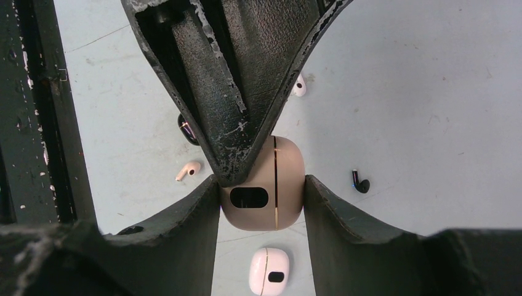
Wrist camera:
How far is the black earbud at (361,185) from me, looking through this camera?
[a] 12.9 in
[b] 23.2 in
a
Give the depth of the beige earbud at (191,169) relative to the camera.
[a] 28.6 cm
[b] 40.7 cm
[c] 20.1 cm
a
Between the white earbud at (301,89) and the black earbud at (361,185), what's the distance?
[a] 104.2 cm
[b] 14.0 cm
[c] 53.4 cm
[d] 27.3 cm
b
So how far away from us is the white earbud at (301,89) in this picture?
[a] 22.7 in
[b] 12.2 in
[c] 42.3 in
b
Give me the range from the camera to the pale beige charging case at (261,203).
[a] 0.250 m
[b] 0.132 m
b
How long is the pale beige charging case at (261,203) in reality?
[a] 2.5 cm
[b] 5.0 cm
b
